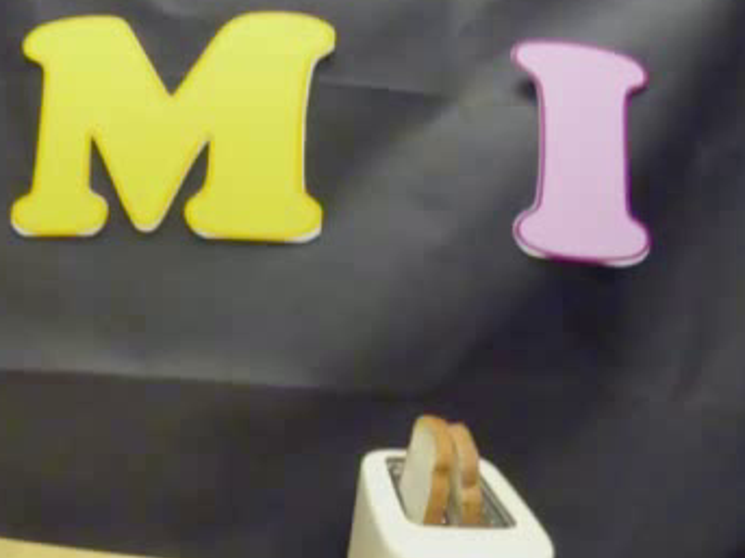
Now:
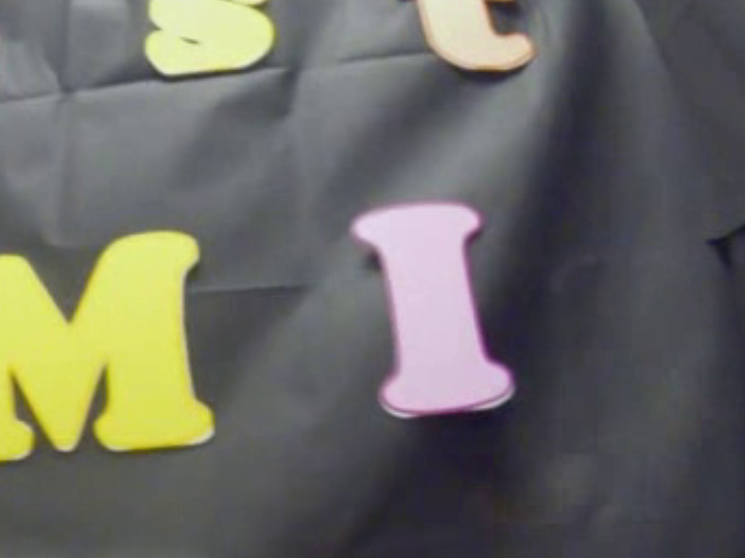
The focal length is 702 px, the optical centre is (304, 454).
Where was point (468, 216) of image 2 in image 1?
[634, 70]
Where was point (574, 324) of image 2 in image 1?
[709, 204]
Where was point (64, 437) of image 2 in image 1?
[145, 215]
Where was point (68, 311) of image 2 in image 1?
[171, 81]
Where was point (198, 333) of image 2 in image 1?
[320, 124]
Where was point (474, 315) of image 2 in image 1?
[624, 170]
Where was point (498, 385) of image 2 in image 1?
[635, 245]
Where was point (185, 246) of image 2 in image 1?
[320, 32]
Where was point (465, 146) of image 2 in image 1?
[637, 4]
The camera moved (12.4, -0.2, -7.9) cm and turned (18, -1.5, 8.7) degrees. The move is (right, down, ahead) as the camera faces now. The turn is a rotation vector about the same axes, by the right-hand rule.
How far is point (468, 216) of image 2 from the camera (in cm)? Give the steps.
In image 1: (634, 70)
Lens distortion: too large to triangulate
Depth ≈ 83.8 cm
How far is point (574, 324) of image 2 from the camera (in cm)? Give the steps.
In image 1: (709, 204)
Lens distortion: too large to triangulate
Depth ≈ 85.1 cm
